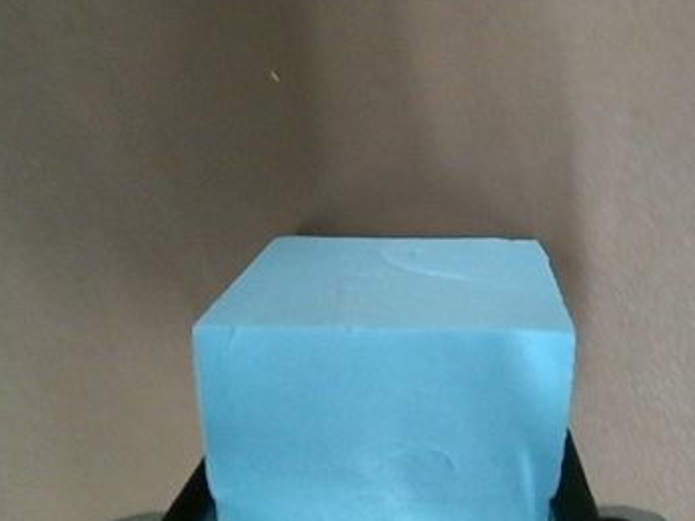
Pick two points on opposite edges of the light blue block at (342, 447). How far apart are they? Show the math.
Physical span ≈ 5.5 cm
Opposite edges: (207, 446), (562, 450)
Apparent span = √((562 - 207)² + (450 - 446)²) = 355 px
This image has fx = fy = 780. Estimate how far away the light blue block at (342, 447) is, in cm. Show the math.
Depth = focal length × physical span / apparent span = 780 × 5.5 / 355 = 12.1 cm
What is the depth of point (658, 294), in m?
0.178
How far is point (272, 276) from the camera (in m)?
0.143
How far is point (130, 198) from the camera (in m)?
0.180
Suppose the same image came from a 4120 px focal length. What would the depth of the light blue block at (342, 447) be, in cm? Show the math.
Depth = focal length × physical span / apparent span = 4120 × 5.5 / 355 = 63.8 cm
